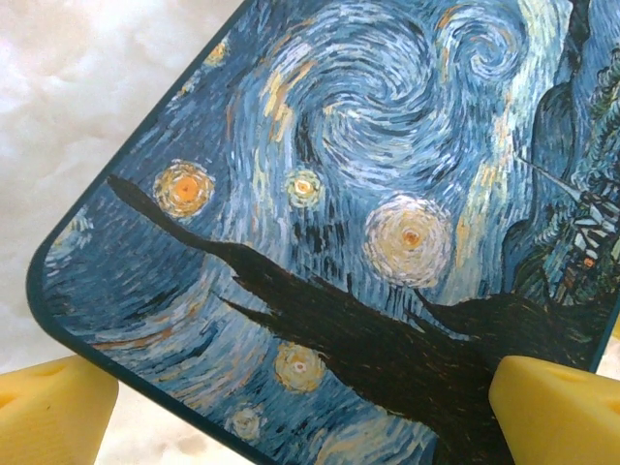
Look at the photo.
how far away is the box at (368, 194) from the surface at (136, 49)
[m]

0.135 metres.

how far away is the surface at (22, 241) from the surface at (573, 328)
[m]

0.185 metres.

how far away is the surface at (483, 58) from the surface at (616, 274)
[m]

0.068 metres.

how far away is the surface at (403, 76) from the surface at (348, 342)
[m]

0.069 metres.

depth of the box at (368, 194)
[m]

0.091 metres.

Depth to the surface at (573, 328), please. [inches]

3.8 inches.

